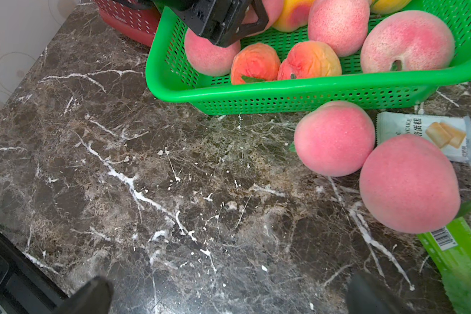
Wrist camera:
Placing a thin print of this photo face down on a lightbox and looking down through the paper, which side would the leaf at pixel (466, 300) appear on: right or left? Left.
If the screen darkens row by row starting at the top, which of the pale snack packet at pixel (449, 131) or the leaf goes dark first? The pale snack packet.
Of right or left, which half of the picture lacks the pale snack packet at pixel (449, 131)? Left.
